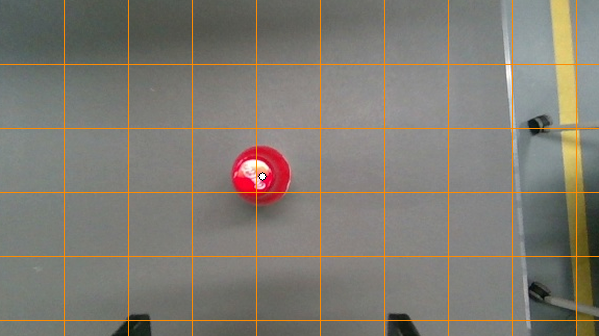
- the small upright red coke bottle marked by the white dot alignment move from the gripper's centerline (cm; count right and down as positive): -1, -4
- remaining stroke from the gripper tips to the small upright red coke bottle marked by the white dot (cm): 15
